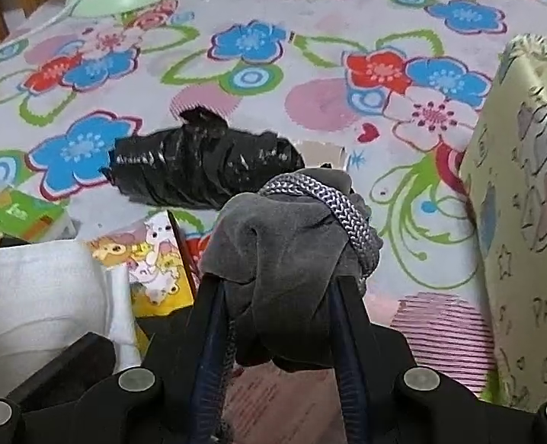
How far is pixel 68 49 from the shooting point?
0.429 m

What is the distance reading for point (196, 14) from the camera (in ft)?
1.493

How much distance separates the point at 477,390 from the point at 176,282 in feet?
0.445

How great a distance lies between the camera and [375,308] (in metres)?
0.207

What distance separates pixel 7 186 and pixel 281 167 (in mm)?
204

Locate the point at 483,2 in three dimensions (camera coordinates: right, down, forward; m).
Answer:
(0.230, -0.233, 0.433)

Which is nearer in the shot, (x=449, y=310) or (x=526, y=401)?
(x=526, y=401)

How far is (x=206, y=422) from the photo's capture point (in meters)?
0.084

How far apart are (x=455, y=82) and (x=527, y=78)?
18.9 cm

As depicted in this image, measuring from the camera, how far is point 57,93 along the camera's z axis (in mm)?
370

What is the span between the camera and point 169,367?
88mm

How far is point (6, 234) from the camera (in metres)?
0.224

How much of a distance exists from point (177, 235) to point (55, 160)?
143 millimetres

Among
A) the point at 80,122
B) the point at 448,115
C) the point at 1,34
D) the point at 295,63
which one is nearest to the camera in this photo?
the point at 448,115

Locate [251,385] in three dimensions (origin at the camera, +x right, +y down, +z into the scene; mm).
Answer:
(-9, 66, 181)

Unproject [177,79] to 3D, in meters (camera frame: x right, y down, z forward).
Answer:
(-0.077, -0.113, 0.360)

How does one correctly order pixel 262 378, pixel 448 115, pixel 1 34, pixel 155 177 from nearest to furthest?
pixel 262 378 → pixel 155 177 → pixel 448 115 → pixel 1 34

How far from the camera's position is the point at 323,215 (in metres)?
0.121

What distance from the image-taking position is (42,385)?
0.336ft

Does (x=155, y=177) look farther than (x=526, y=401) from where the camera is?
Yes

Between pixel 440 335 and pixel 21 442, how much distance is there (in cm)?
17.3

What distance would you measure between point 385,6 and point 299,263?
0.406 meters

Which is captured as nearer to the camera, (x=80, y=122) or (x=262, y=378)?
(x=262, y=378)
